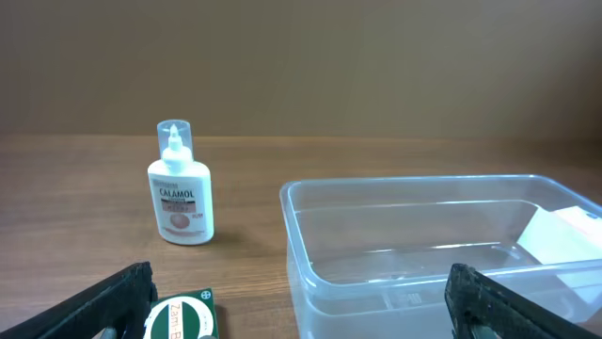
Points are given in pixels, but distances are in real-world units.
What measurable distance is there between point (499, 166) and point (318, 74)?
404 millimetres

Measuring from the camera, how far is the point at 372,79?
610 mm

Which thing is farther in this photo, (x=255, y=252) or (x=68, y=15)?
(x=68, y=15)

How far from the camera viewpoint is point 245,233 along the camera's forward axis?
14.55 inches

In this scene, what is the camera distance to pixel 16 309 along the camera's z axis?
0.849ft

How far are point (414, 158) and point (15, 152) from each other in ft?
2.272

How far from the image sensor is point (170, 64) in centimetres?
53.3

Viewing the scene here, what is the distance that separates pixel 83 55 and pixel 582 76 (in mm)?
1027

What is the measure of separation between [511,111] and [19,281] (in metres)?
0.899

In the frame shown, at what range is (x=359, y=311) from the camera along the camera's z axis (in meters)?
0.203

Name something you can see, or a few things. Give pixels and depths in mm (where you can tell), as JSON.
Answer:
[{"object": "clear container", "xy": [424, 188]}, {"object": "small Calamol bottle", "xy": [179, 197], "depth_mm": 306}]

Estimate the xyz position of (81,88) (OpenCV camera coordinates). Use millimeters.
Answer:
(-384, -143, 527)

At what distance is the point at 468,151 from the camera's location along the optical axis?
0.657 metres

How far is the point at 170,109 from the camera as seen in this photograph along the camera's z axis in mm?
573

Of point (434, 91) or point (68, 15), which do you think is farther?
point (434, 91)

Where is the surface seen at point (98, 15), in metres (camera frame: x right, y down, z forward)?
(-0.322, -0.245, 0.479)

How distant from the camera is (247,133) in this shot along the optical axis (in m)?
0.623

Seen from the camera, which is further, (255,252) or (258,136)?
(258,136)
